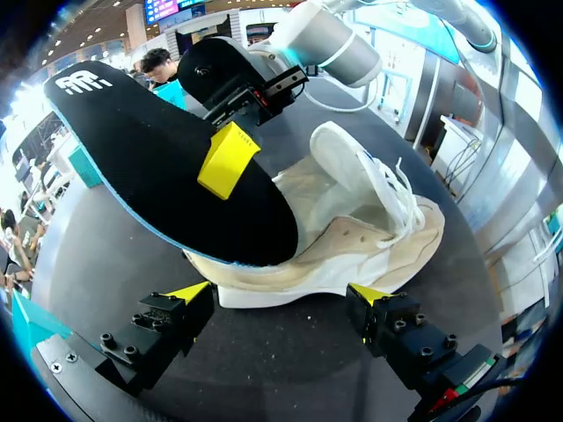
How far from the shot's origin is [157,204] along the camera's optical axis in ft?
0.216

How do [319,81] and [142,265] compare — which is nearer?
[142,265]

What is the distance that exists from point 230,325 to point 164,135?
0.593 ft

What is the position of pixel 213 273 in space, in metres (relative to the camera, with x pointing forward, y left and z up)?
(0.124, 0.048, -0.042)

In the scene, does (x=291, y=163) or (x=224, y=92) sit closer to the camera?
(x=224, y=92)

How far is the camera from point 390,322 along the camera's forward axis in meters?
0.056

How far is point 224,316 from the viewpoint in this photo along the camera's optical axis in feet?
0.563

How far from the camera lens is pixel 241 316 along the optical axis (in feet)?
0.565

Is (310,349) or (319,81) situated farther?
(319,81)

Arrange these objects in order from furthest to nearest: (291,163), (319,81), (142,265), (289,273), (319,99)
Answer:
1. (319,81)
2. (319,99)
3. (291,163)
4. (142,265)
5. (289,273)

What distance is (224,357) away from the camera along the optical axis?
0.144m

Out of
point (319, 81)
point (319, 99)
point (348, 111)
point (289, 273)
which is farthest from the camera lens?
point (319, 81)

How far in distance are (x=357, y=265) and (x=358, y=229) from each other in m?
0.041

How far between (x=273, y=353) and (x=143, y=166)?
0.187m

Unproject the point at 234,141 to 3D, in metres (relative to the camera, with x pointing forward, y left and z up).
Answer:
(0.097, 0.026, 0.042)

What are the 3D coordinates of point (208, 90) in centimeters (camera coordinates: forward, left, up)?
(13.7, 6.8, 11.7)

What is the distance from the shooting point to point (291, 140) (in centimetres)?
36.3

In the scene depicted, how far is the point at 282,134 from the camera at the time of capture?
0.380 meters

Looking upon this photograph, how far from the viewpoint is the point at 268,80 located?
13.2 cm

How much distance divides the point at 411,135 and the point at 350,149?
2206 mm

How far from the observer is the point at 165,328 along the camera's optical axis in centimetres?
5.2

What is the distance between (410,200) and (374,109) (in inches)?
117.90

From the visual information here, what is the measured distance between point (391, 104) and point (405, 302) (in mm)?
3410
